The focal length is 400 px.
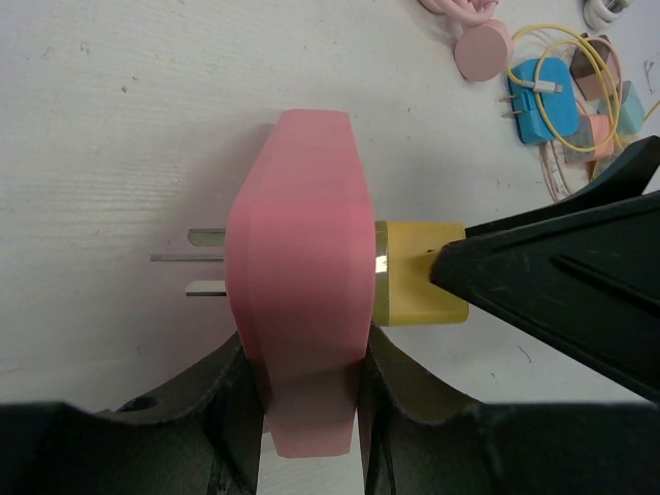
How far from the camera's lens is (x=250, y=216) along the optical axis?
0.260 feet

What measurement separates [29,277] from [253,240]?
0.351 feet

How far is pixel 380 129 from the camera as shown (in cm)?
23.6

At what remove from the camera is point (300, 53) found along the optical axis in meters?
0.206

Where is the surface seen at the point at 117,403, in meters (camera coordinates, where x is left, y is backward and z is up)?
(0.082, -0.149, -0.057)

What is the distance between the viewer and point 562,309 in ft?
0.379

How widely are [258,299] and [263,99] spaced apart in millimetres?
141

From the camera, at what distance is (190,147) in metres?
0.170

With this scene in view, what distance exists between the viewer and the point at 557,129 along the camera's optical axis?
319 millimetres

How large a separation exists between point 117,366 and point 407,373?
11.6 centimetres

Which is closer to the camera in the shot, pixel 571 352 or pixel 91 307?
pixel 571 352

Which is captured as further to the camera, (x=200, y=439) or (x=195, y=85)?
(x=195, y=85)

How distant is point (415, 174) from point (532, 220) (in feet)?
0.273

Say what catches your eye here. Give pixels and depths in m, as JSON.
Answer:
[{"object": "yellow USB plug", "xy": [413, 274], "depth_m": 0.152}, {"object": "socket", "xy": [304, 268], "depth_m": 0.078}]

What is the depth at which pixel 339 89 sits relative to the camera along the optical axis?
0.220 metres

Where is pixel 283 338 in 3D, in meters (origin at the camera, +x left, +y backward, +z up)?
(0.012, -0.089, -0.019)

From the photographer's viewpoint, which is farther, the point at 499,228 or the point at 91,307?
the point at 499,228

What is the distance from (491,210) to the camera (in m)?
0.297
